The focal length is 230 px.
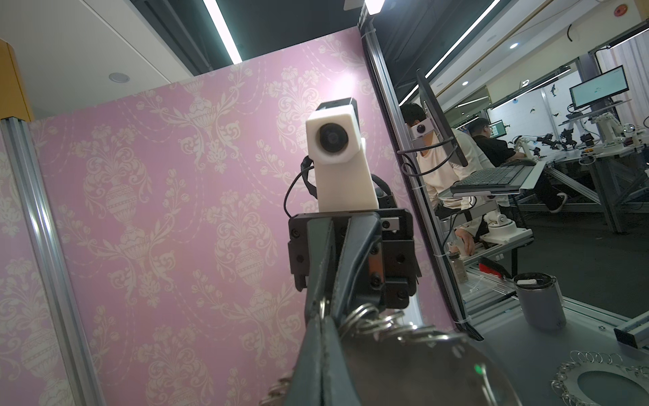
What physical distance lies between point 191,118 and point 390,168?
605 mm

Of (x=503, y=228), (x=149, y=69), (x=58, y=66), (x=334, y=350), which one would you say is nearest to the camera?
(x=334, y=350)

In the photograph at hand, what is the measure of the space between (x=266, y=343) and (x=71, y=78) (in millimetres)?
2476

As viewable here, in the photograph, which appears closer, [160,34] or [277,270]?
[277,270]

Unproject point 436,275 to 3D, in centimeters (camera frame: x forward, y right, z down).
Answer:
(68.7, 34.8, 21.4)

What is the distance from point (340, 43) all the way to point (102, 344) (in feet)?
3.434

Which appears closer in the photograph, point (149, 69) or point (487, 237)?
point (487, 237)

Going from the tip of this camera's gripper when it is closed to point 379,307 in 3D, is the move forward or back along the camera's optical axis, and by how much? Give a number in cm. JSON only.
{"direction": "forward", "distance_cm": 6.7}

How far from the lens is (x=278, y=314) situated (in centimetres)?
66.0

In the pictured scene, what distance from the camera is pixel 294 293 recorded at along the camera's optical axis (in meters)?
0.667

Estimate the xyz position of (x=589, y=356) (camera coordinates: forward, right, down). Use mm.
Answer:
(482, 567, 311)

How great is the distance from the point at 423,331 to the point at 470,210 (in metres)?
0.743

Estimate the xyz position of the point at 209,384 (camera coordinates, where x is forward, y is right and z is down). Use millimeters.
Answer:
(633, -313, 482)

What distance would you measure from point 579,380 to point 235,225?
0.827 metres

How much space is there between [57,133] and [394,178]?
96.1 centimetres

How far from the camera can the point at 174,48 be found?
2039 millimetres

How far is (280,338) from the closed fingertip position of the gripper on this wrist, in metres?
0.660

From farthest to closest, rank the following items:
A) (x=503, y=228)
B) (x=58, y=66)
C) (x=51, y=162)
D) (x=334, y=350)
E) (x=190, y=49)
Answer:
(x=190, y=49) → (x=58, y=66) → (x=503, y=228) → (x=51, y=162) → (x=334, y=350)

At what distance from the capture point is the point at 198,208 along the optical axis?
65.2 cm

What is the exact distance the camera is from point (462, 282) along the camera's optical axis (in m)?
0.924

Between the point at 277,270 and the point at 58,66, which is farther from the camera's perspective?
the point at 58,66

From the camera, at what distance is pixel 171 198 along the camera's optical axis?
64.7 centimetres

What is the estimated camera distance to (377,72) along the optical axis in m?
0.679

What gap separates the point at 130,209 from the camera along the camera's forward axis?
0.635 meters

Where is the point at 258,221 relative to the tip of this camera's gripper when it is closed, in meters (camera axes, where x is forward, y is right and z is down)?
(0.571, -0.184, 0.009)

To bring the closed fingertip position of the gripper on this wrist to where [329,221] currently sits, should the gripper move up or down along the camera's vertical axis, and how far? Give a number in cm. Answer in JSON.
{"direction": "up", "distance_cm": 3.6}

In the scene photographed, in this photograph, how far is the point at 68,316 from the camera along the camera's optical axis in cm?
58.7
